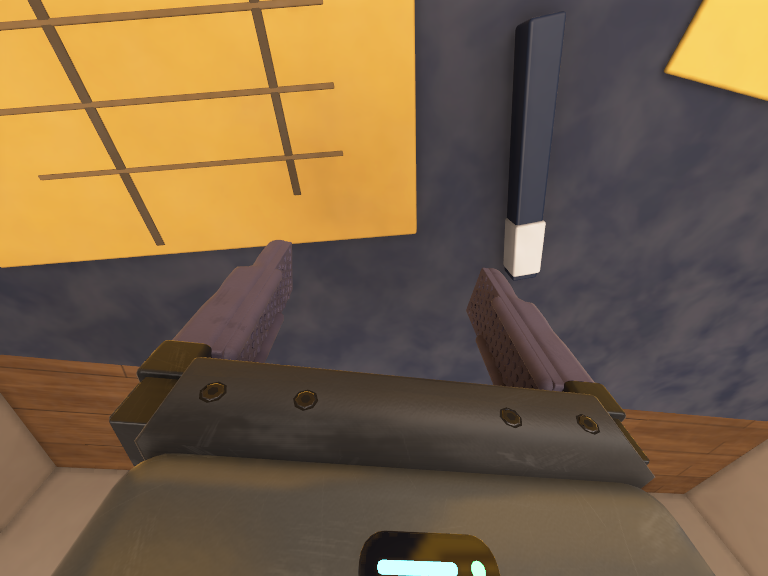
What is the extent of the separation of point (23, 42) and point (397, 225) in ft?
0.699

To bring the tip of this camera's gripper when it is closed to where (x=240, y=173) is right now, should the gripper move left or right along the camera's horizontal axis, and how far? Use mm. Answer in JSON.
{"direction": "left", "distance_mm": 90}

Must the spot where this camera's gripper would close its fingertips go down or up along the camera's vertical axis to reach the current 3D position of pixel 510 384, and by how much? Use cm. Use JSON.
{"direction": "down", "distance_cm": 4.1}

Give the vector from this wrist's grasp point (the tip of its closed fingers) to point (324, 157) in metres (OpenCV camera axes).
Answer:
(-0.037, -0.075, 0.027)

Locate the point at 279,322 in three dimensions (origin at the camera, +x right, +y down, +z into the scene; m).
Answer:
(-0.045, 0.015, 0.127)

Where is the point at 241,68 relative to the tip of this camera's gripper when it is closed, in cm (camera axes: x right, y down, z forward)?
(-7.6, -11.1, 0.2)

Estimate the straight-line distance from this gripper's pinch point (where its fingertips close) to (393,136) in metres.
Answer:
0.089

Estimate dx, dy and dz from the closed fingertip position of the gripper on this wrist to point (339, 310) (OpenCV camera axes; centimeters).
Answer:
(-3.8, 2.4, 9.5)

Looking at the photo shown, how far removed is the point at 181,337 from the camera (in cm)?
8.0

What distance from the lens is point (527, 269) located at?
21.2 cm

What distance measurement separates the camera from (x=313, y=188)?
0.624 feet

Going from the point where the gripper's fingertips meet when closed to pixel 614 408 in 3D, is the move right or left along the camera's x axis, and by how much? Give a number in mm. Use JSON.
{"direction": "right", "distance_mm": 62}

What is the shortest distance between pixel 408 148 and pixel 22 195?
243 mm

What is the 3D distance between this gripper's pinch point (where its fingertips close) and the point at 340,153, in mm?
86

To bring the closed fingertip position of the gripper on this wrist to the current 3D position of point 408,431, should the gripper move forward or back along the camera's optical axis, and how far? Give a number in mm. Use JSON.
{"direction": "back", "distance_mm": 97}

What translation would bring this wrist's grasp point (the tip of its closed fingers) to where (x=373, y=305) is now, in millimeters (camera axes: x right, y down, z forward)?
(-10, 20, 94)

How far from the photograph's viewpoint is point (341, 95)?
0.164m

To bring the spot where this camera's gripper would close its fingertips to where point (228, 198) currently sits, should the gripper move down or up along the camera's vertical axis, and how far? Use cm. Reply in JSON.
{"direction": "up", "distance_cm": 5.3}

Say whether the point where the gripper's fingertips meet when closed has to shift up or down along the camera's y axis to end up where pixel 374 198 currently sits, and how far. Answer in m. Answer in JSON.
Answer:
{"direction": "up", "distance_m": 0.055}

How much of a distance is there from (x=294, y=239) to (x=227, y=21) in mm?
117
